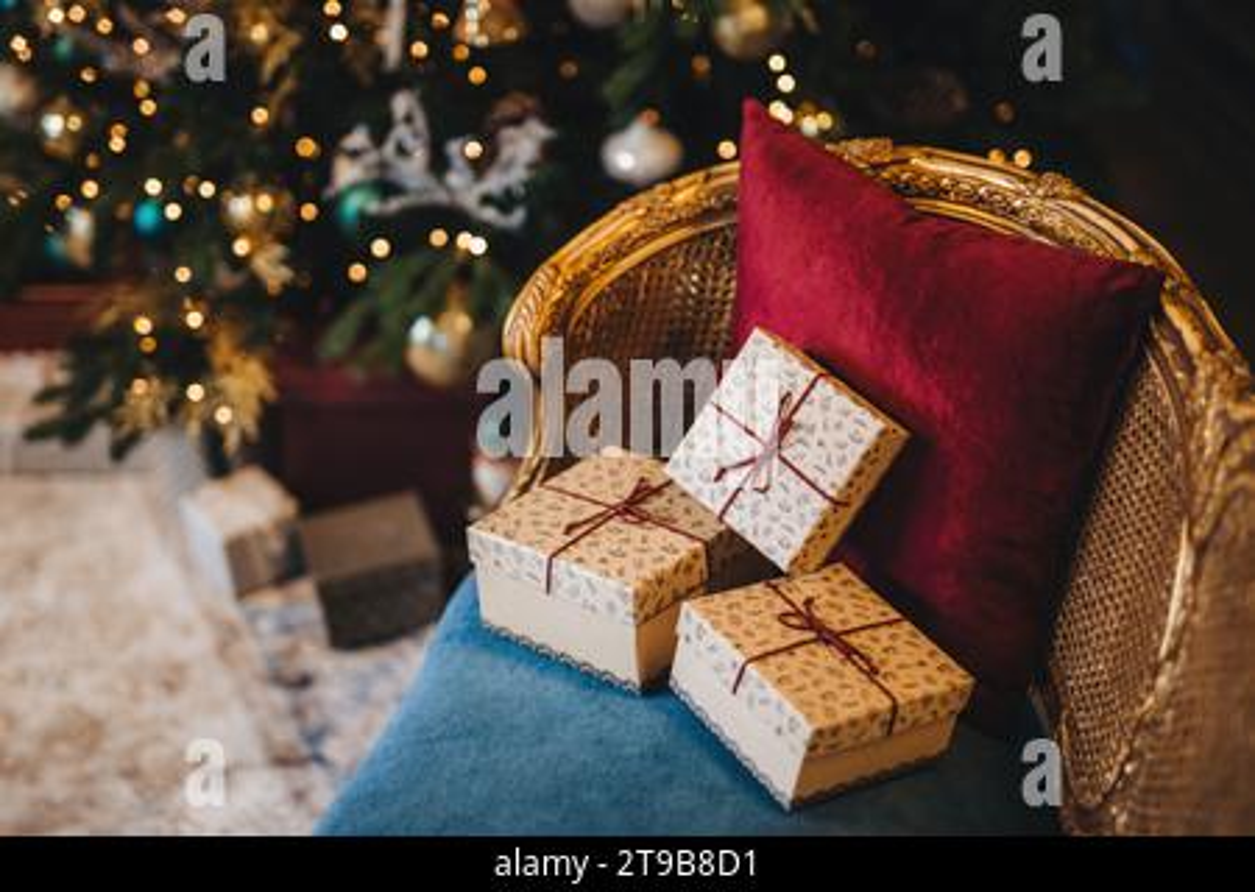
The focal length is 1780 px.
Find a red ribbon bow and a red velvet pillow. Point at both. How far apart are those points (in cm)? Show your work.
Red ribbon bow: at (832, 642), depth ≈ 126.1 cm
Red velvet pillow: at (952, 388), depth ≈ 126.2 cm
Offset across the image ≈ 19.9 cm
Depth offset = 126.2 - 126.1 = 0.1 cm
Total distance = √(offset across the image² + depth offset²) = √(19.9² + 0.1²) = 19.9 cm
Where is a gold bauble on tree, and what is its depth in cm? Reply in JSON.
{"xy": [450, 344], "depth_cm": 187.7}
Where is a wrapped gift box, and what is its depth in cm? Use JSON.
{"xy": [815, 684], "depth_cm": 122.6}
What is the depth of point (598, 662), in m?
1.33
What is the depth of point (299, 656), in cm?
194.1
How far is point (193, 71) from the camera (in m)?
1.82
